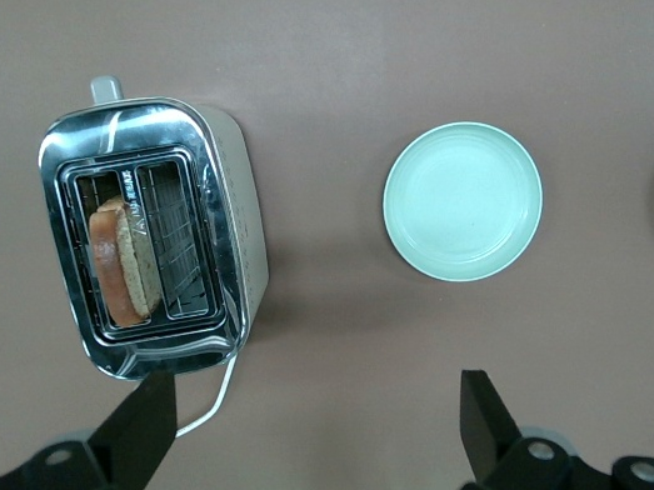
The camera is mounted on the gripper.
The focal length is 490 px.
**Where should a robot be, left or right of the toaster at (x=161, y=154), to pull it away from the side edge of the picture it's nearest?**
Right

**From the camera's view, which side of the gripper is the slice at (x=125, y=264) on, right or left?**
Left

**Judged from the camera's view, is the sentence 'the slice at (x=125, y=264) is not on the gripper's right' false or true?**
True

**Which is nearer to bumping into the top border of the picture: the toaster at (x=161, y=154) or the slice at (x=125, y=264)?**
The toaster

